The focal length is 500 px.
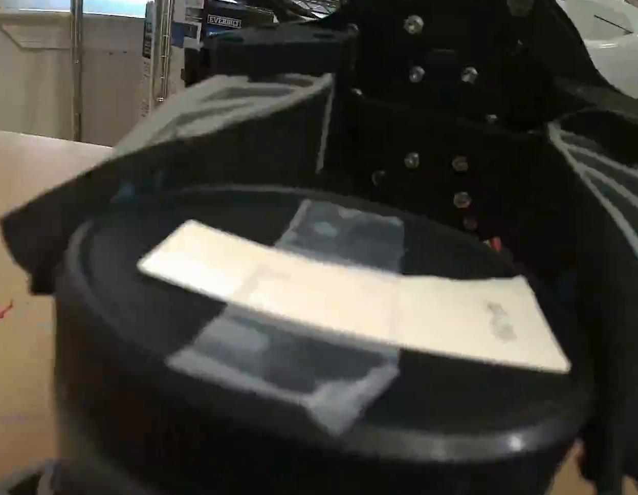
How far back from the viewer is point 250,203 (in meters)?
0.086

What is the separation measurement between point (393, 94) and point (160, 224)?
0.092 m

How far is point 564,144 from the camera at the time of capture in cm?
10.8

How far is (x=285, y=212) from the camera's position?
85 mm

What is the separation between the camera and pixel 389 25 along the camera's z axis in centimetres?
13.9

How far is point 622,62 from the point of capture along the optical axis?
0.230 metres

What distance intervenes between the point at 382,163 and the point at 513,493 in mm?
111

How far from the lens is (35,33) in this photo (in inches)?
36.21

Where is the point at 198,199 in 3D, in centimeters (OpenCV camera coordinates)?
(-2.0, -0.8, 8.3)

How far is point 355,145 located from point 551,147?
57mm

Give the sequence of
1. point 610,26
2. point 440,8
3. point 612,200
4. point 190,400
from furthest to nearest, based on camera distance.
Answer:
point 610,26
point 440,8
point 612,200
point 190,400

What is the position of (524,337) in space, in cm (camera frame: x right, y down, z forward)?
(2.7, 1.1, 6.4)

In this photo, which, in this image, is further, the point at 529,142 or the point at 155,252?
the point at 529,142

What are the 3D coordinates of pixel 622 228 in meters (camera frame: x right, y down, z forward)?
(0.049, -0.004, 0.081)

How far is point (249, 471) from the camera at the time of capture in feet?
0.143

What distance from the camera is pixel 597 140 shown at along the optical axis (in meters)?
0.111

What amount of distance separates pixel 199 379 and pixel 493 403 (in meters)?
0.030

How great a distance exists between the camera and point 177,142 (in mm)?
86

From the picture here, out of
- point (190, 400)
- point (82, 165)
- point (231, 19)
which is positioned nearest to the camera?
point (190, 400)

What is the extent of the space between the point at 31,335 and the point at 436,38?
16.2 centimetres

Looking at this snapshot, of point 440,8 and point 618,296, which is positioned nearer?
point 618,296

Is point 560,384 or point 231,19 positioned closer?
point 560,384

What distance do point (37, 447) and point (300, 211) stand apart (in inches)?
3.95
